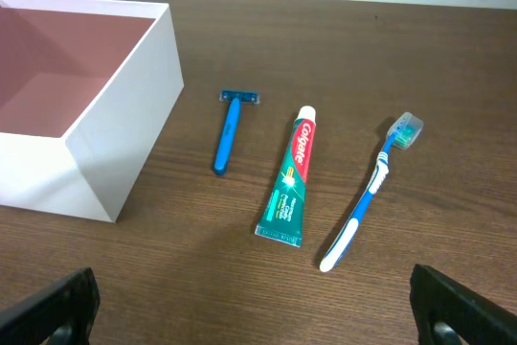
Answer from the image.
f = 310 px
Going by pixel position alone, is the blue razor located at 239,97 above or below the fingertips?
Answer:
Above.
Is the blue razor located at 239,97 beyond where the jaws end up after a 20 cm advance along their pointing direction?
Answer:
Yes.
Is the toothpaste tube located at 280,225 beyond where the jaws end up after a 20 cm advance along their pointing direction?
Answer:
No.
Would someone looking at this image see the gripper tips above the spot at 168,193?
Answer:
No.
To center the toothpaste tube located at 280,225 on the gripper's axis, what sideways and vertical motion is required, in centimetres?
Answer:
2.5 right, 6.3 down
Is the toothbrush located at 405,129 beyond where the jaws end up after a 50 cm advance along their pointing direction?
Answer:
No.
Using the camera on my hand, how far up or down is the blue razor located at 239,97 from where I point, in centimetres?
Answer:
0.4 up
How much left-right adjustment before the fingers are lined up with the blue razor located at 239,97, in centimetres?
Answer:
0.9 left
